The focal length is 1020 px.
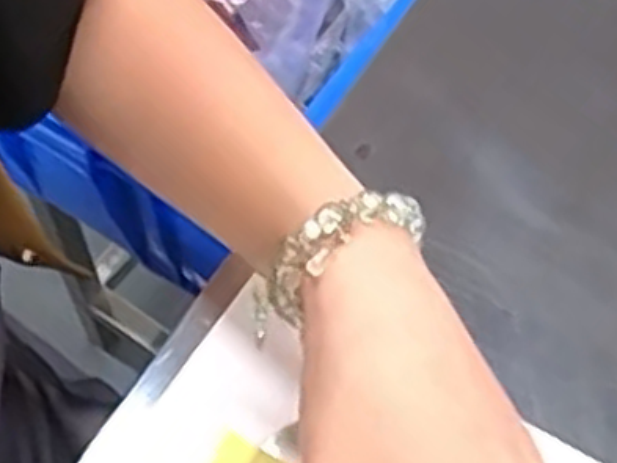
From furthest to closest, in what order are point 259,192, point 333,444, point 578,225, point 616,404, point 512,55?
point 512,55, point 578,225, point 616,404, point 259,192, point 333,444

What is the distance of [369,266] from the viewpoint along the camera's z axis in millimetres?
308

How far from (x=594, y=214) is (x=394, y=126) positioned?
94 mm

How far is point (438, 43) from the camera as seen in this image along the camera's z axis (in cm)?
47.8

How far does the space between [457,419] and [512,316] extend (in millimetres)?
132

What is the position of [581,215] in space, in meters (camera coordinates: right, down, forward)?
(0.116, -0.007, 0.434)

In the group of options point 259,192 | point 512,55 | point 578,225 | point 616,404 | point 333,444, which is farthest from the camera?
point 512,55

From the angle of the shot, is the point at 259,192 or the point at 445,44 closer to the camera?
the point at 259,192

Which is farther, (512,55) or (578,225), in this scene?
(512,55)

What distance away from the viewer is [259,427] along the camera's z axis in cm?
38.5

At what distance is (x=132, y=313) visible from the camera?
1208 mm

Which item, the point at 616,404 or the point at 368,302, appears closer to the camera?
the point at 368,302

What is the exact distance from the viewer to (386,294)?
30.5 centimetres

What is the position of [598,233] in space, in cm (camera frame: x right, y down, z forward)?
(12.2, 0.0, 42.9)

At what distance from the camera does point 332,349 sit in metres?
0.30

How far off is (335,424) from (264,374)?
0.10 metres

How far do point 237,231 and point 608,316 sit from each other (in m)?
0.16

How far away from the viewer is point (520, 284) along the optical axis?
1.377 feet

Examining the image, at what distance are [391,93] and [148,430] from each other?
18.3 centimetres

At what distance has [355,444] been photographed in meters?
0.29

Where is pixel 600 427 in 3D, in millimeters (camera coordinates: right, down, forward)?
(109, 73, 386)

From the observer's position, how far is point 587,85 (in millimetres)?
468

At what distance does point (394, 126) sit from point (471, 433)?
0.20 metres
